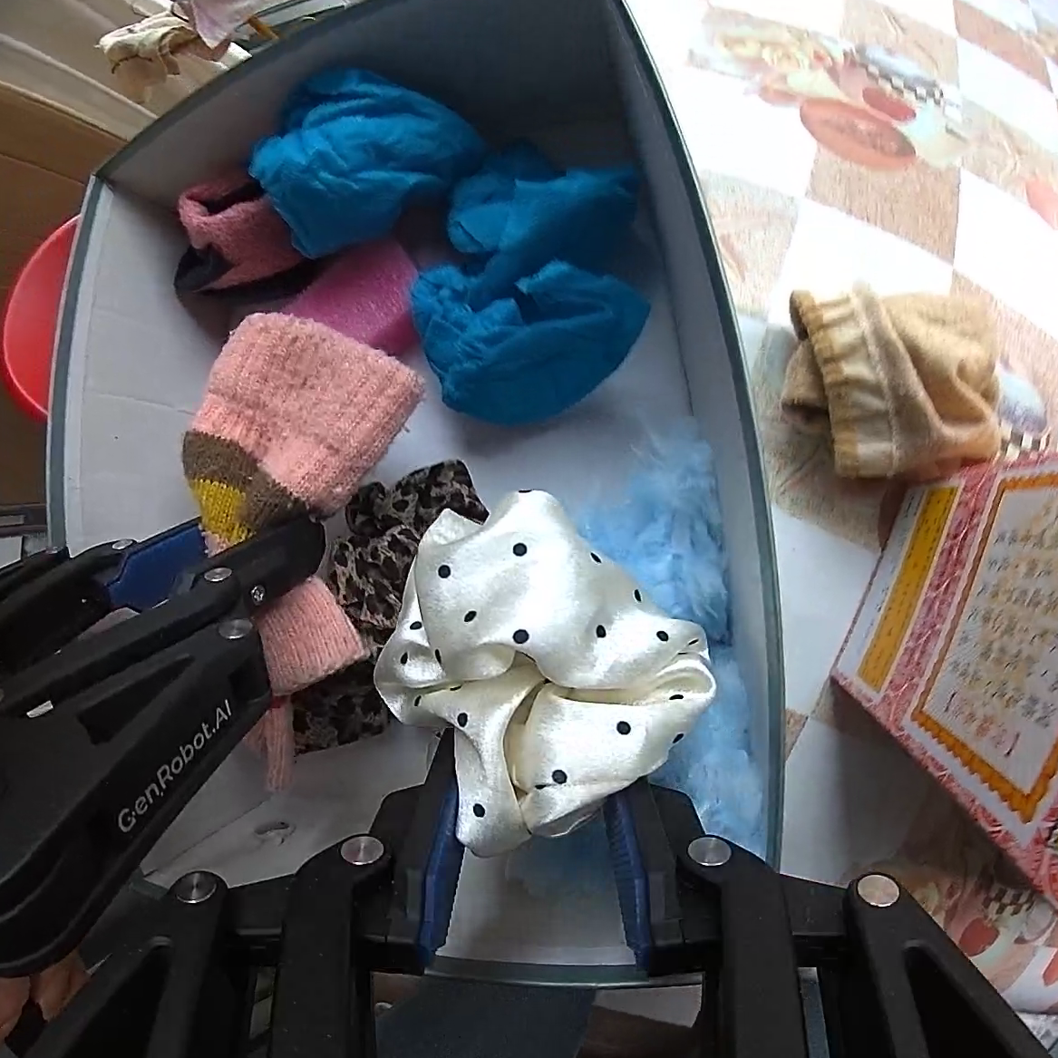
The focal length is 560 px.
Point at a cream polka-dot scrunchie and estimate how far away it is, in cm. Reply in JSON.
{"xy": [543, 635], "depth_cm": 9.2}
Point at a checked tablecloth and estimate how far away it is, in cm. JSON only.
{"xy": [851, 190], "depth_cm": 15.0}
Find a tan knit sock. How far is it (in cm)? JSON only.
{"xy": [897, 381], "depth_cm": 12.5}
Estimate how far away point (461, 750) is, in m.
0.098
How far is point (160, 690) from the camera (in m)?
0.082
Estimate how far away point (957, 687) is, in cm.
9.6
